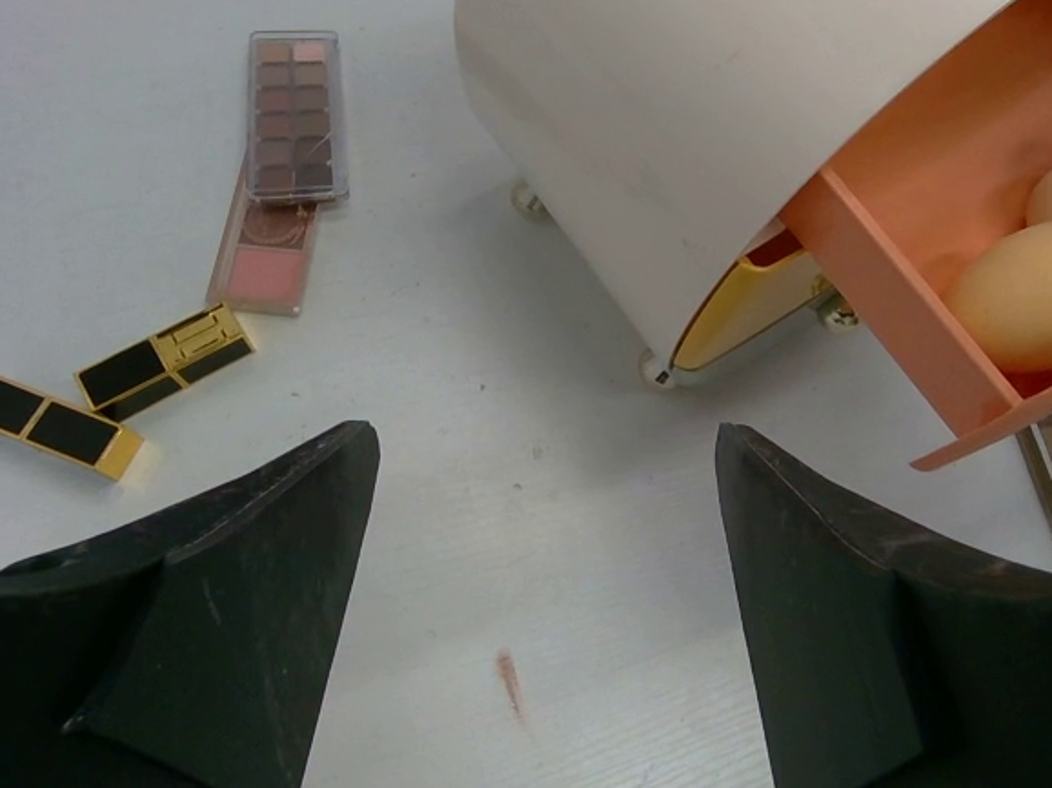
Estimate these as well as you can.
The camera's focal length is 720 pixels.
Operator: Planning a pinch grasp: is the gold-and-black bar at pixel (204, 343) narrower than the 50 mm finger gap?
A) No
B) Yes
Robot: B
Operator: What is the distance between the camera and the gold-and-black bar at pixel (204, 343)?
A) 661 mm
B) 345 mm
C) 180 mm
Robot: B
